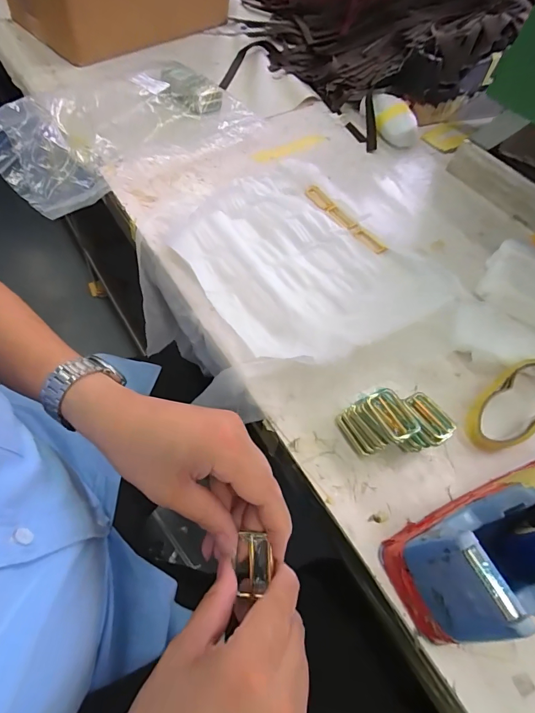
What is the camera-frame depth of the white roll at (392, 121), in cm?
64.3
